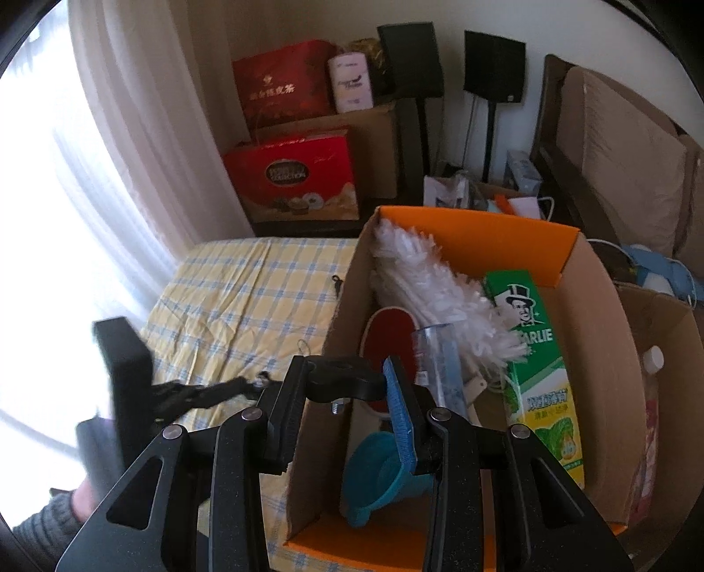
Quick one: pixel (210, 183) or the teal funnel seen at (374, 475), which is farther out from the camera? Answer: Pixel (210, 183).
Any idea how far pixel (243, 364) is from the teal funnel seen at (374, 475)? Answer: 0.174 m.
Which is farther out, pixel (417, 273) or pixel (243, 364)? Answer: Pixel (243, 364).
